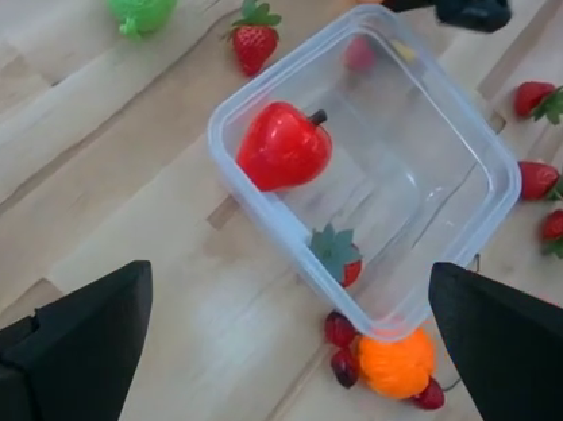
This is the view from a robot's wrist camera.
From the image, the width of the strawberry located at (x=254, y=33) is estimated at 0.035 m.
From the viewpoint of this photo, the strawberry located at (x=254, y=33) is 0.313 m away.
